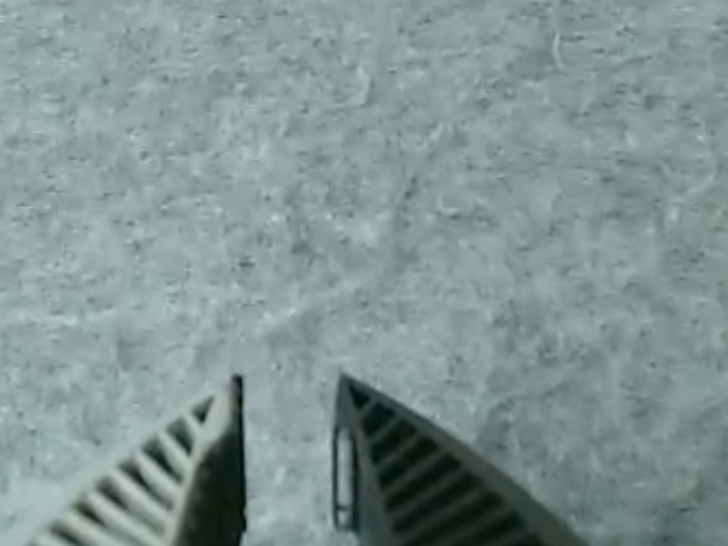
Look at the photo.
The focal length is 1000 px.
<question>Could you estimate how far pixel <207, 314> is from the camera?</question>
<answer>27.5 centimeters</answer>
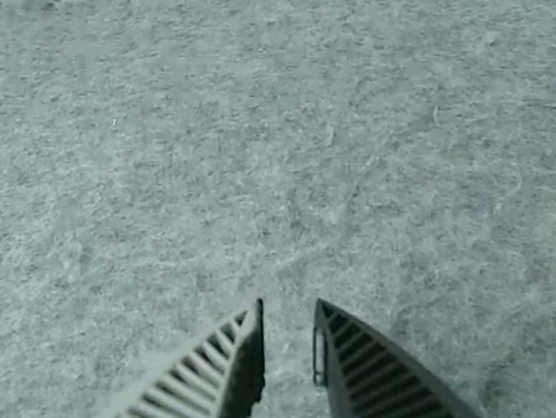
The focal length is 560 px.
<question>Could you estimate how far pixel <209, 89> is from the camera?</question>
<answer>35.4 centimeters</answer>
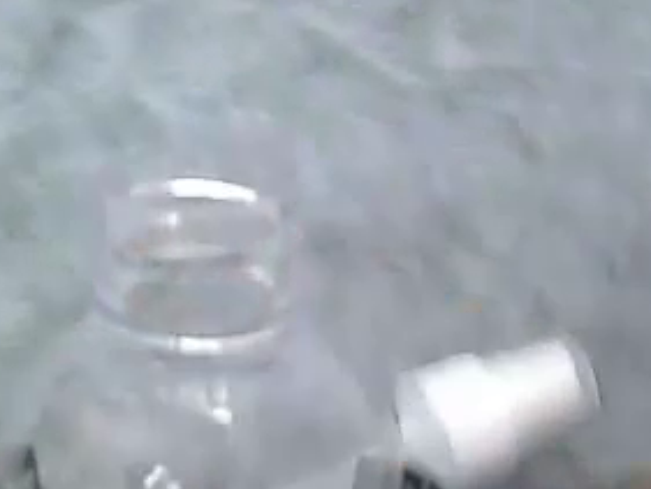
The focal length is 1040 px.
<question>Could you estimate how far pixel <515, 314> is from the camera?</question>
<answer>26.2 centimeters</answer>
